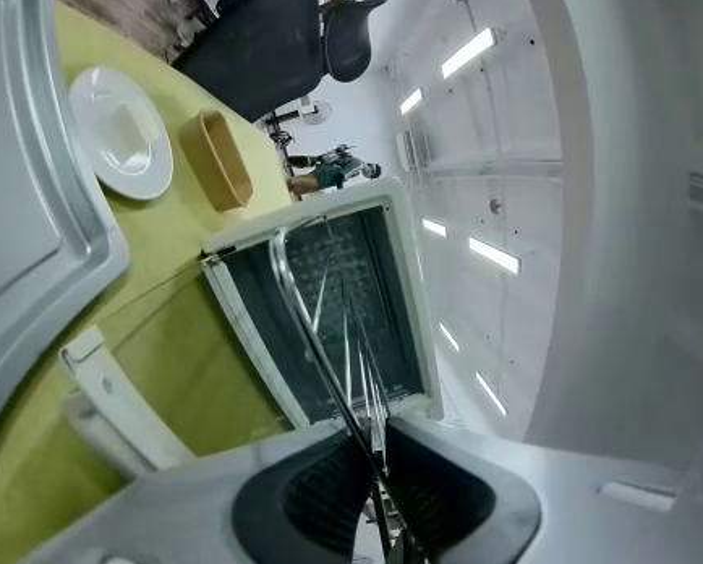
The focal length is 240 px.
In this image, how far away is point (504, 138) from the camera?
267.9 cm

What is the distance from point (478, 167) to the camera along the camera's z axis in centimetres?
342.7

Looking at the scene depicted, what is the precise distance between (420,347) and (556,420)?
2.416 metres

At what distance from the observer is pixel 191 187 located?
1.038 ft

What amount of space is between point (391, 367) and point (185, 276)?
1.122ft

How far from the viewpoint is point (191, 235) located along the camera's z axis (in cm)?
29.2

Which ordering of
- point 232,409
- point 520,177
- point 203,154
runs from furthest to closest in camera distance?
1. point 520,177
2. point 203,154
3. point 232,409

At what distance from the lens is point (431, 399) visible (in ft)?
1.244

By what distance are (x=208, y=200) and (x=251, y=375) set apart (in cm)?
27.4

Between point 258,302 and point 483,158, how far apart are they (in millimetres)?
4065

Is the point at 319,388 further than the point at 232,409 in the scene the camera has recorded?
Yes

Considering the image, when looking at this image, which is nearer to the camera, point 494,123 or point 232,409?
point 232,409

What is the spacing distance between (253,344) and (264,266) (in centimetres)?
10.6

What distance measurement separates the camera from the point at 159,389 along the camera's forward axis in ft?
0.566

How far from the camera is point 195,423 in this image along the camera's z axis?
0.636 feet

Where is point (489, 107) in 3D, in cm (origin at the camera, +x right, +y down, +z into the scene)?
(181.3, -242.7, 267.6)

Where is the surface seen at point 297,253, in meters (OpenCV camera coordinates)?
(-0.073, -0.039, 0.331)

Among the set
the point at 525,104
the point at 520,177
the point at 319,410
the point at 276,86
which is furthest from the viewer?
the point at 520,177

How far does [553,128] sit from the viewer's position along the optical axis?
1.895m

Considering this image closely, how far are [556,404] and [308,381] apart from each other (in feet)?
7.613

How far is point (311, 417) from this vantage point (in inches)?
15.67

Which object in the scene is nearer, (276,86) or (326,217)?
(326,217)

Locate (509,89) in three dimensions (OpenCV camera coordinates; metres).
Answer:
(1.832, -2.388, 2.219)
